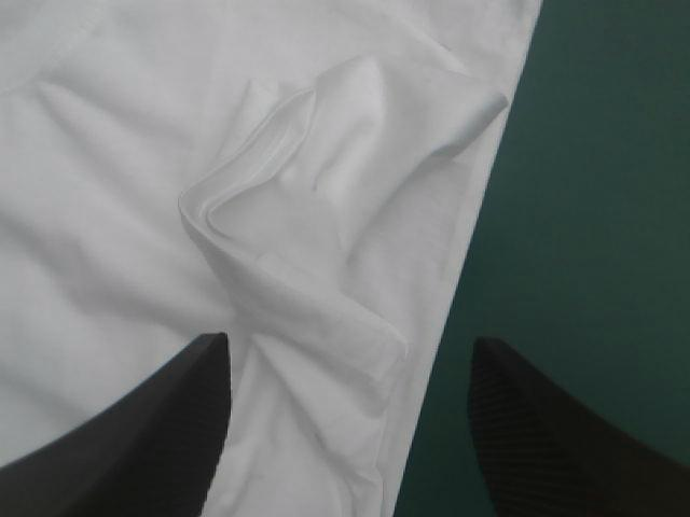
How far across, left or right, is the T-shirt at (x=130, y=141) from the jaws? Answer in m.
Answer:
left: 0.100 m
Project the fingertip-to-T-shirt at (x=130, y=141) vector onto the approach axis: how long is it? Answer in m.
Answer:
0.143 m
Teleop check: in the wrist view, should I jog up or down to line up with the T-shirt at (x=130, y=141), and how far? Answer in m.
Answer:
up: 0.026 m
